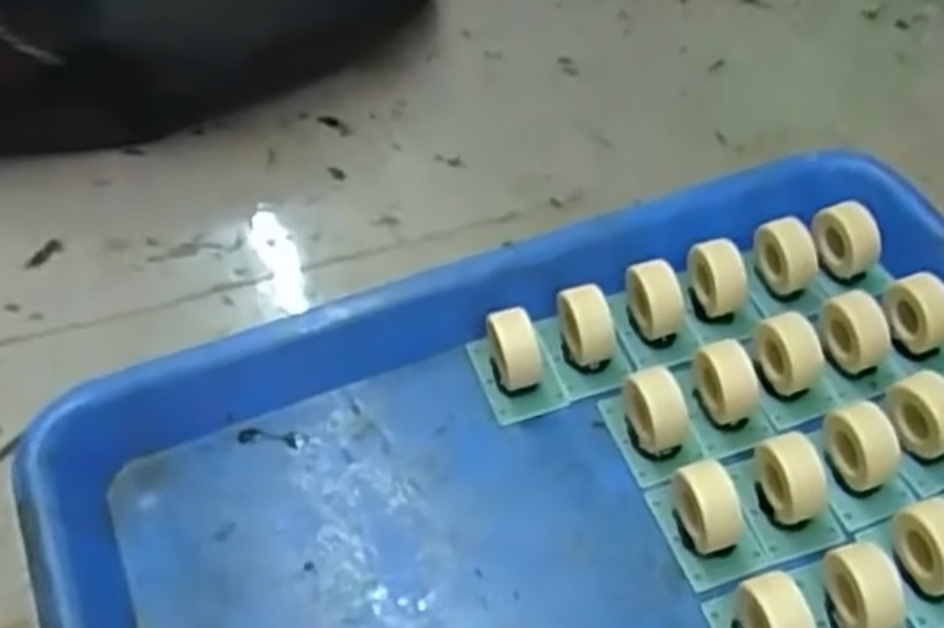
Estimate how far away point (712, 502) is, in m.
0.330
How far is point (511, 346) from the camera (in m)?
0.372
